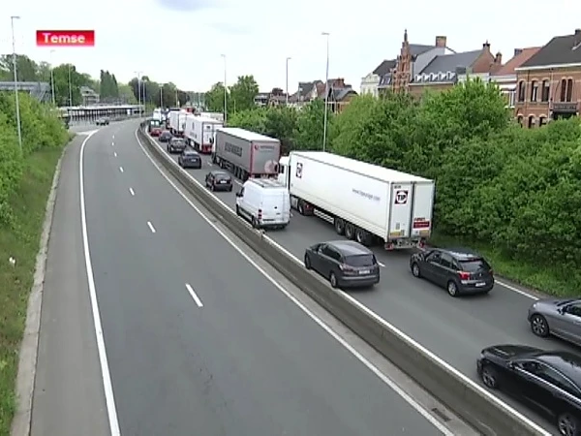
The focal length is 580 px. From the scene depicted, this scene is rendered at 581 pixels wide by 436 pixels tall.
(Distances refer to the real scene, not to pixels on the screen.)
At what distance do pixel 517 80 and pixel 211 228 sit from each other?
39.1 m

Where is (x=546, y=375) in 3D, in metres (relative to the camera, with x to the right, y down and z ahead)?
(5.11, 3.14, 11.31)

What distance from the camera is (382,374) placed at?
44.8 feet

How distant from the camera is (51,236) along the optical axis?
91.0 feet

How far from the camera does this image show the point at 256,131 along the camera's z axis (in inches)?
2517

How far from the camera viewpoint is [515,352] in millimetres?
12619

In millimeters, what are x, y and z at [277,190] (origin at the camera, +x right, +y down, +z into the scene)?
(-627, -1359, 28680)

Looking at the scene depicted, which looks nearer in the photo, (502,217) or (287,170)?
(502,217)

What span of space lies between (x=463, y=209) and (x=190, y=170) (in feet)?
98.2

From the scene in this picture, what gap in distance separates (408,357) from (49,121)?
57.8 metres

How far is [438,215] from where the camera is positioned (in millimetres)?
27599

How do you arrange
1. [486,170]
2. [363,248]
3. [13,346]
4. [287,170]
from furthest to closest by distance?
[287,170] → [486,170] → [363,248] → [13,346]

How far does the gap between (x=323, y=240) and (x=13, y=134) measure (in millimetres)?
25879

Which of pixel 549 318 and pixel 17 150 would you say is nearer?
pixel 549 318

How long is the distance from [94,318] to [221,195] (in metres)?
22.2

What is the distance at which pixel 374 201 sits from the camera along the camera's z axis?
82.8 feet

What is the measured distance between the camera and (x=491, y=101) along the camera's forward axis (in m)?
30.5

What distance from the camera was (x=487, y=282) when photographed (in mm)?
19851

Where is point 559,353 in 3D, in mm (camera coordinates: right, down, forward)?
(5710, 2872, 12045)

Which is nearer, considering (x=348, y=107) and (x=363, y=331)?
(x=363, y=331)

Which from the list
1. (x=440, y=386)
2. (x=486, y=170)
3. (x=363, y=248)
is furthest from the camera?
(x=486, y=170)

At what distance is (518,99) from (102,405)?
175 ft

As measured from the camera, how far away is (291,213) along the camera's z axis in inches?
1365
